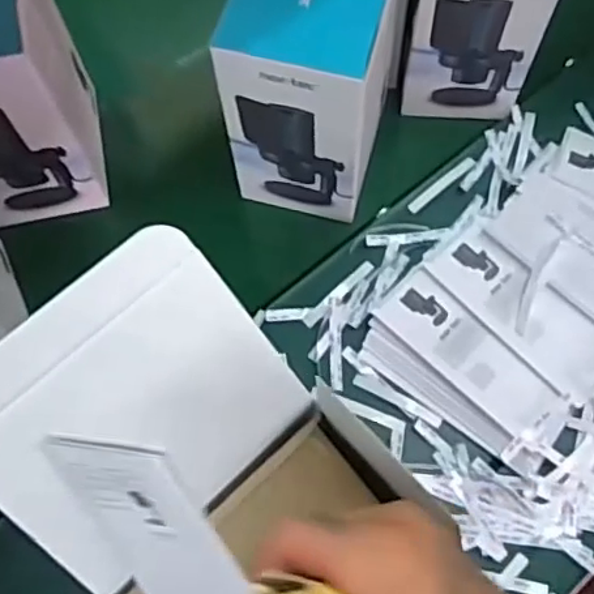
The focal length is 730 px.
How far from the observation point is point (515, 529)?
610 millimetres

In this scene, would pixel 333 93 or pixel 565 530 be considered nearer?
pixel 333 93

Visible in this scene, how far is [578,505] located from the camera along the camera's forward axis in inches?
23.99

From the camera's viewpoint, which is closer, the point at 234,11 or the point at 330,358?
the point at 234,11

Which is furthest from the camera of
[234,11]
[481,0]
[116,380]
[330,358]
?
[330,358]

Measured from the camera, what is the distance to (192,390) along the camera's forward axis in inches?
15.04

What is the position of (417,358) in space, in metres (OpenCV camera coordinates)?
(0.109, 0.053, 0.652)

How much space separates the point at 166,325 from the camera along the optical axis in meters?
0.37

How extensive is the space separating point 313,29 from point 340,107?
0.06m

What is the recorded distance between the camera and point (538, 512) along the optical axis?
0.61m

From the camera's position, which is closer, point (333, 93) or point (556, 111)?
point (333, 93)

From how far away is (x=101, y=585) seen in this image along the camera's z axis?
384 mm

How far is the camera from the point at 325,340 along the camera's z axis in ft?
2.19

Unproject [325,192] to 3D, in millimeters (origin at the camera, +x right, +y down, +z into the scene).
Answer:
(27, -99, 670)

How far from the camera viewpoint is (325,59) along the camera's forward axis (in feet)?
1.66

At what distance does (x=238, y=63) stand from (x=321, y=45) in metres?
0.06

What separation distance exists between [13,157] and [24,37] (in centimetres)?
13.4

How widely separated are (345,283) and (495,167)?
0.20 m

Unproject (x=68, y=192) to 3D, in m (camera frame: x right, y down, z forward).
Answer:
(-0.216, -0.101, 0.694)

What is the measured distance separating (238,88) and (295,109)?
47 millimetres

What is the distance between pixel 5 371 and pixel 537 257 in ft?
1.55

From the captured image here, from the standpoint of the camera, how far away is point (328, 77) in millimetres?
512

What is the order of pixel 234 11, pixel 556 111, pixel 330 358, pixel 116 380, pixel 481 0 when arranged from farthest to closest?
pixel 556 111 > pixel 330 358 > pixel 481 0 > pixel 234 11 > pixel 116 380
